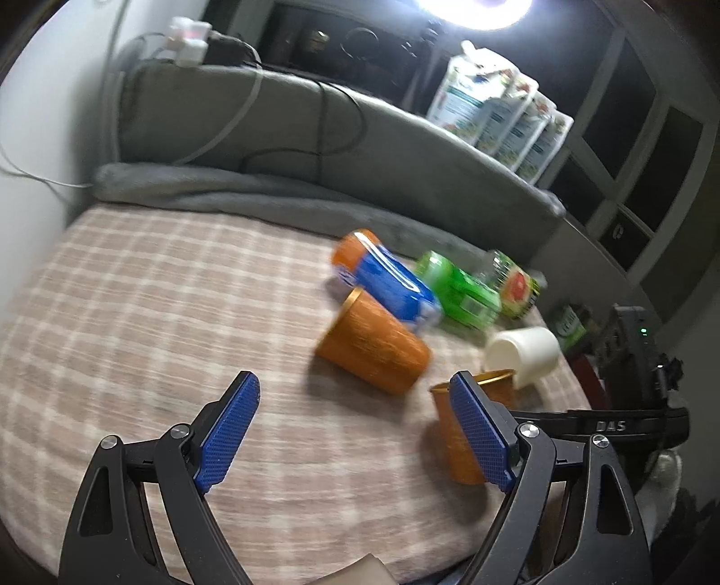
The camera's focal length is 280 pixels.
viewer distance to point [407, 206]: 41 centimetres.
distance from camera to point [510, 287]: 36 centimetres.
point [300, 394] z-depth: 21 centimetres.
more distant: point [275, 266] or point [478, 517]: Point [275, 266].
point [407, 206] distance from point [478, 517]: 42 centimetres.
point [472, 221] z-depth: 44 centimetres.
